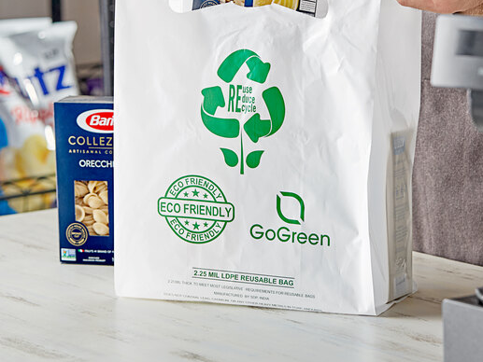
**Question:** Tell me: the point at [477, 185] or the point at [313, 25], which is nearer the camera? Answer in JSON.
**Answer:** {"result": "point at [313, 25]"}

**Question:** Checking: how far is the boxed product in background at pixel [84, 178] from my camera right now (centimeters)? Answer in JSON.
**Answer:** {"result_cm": 159}

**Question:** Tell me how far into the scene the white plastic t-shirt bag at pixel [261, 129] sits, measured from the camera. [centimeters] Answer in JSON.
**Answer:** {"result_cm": 145}

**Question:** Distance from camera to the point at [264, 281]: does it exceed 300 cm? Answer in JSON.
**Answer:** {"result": false}

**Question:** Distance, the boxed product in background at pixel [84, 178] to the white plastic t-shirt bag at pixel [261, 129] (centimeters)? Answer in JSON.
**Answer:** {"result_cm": 25}

